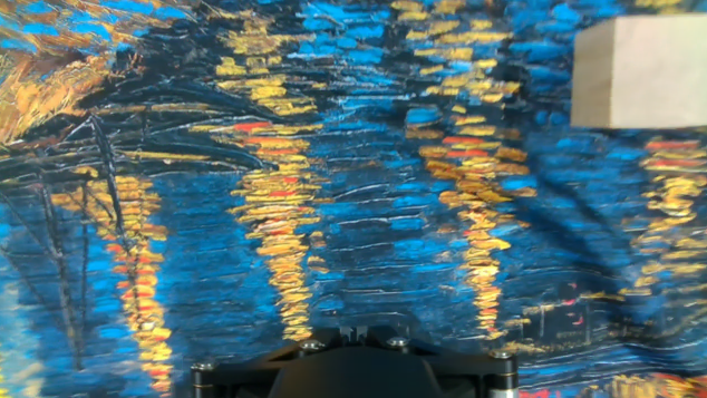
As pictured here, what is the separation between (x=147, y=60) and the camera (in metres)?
0.35

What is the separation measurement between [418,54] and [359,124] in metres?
0.06

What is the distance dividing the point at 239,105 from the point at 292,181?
0.06 m

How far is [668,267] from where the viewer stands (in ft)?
1.16

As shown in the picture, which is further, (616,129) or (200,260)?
(200,260)

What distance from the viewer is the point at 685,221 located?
1.138ft

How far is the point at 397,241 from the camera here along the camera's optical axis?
361mm

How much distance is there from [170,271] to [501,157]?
0.25 metres

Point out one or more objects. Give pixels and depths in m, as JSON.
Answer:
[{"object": "block", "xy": [641, 71], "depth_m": 0.275}]

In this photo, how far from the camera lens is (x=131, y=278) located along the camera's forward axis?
0.38m

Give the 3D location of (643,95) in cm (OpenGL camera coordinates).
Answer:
(15.9, 5.7, -27.7)

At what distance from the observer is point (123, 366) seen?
0.39m

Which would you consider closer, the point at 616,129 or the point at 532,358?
the point at 616,129

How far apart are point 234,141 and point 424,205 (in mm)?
141

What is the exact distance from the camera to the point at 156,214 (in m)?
0.36

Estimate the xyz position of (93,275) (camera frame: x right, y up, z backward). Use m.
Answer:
(-0.193, -0.057, -0.376)

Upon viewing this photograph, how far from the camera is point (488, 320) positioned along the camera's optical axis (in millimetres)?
365
